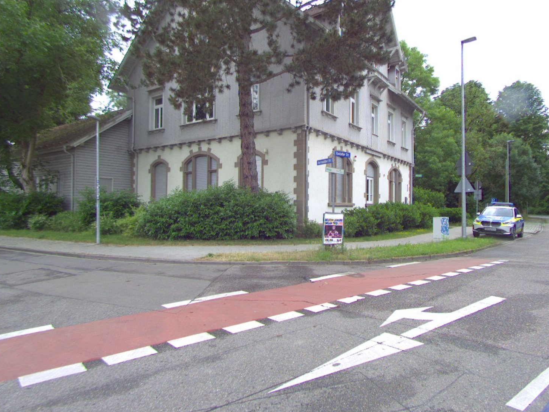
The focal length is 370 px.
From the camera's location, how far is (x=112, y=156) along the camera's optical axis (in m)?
23.0

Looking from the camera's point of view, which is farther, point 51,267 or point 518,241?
point 518,241

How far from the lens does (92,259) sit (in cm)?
1090

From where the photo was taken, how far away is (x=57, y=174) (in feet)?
73.7

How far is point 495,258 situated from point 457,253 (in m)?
1.49

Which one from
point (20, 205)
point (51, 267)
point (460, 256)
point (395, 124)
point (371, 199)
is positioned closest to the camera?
point (51, 267)

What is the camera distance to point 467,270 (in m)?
8.47

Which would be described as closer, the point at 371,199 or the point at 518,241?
the point at 518,241

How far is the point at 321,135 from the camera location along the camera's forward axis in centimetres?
1752

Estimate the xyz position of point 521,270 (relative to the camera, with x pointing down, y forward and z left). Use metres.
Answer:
(1.44, 8.54, -5.73)

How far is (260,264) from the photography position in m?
9.82

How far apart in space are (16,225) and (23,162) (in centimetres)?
338

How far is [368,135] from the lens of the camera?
860 inches

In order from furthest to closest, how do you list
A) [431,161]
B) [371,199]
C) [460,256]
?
[431,161] → [371,199] → [460,256]

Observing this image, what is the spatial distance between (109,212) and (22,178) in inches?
290

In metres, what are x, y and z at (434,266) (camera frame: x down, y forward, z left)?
(1.44, 9.24, -4.00)

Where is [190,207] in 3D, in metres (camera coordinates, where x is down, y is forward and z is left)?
(0.06, 13.39, 3.04)

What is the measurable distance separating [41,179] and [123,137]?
5.16 metres

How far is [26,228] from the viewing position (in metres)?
19.6

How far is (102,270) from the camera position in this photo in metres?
8.97

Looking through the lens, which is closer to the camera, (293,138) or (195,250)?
(195,250)

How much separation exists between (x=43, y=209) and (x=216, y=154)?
9718 millimetres

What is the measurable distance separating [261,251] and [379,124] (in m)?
15.5
